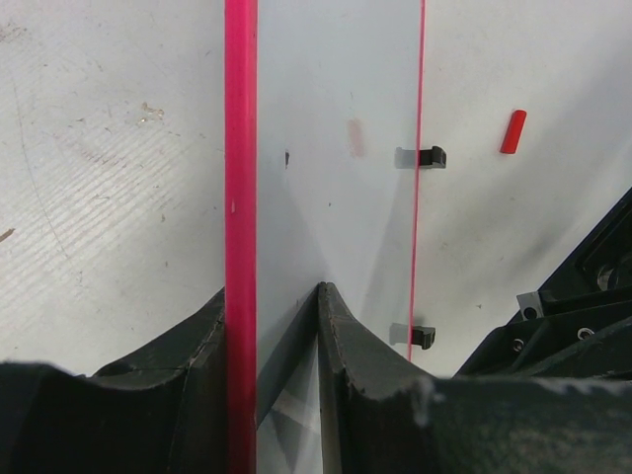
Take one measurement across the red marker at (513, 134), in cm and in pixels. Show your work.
Real span: about 4.1 cm
Edges: (507, 153), (521, 110)
Span in pixels = sqrt((521 - 507)^2 + (153 - 110)^2) = 45 px
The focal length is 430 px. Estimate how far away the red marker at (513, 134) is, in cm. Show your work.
Distance from the camera = focal length * real span / span in pixels = 430 * 4.1 / 45 = 39.2 cm
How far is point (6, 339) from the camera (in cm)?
28.4
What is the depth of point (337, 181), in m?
0.153
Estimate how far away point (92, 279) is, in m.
0.297
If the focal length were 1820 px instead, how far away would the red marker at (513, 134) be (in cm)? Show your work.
Distance from the camera = focal length * real span / span in pixels = 1820 * 4.1 / 45 = 165.8 cm
